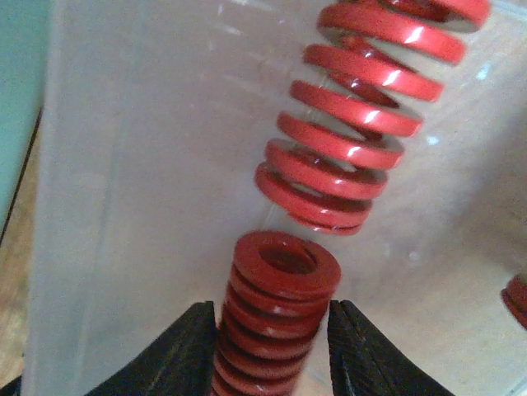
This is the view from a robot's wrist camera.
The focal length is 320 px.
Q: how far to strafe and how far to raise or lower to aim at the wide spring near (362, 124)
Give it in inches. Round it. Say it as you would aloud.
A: Right by one inch, up by two inches
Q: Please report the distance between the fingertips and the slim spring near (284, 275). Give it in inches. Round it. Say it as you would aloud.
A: One inch
